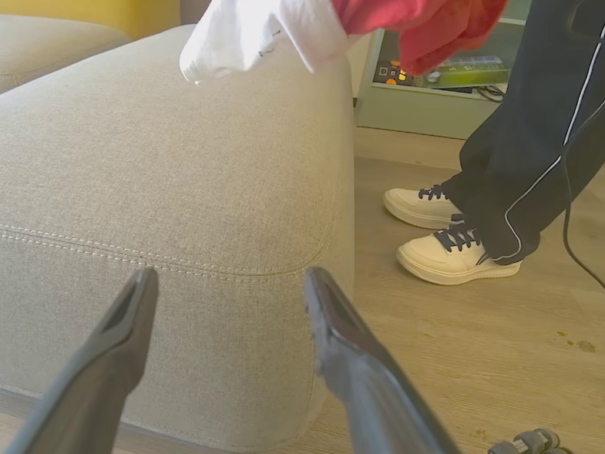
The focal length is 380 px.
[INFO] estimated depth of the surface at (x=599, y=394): 68.7 cm
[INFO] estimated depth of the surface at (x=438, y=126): 155.6 cm
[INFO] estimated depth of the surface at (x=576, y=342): 77.7 cm
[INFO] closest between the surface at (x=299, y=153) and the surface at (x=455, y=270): the surface at (x=299, y=153)
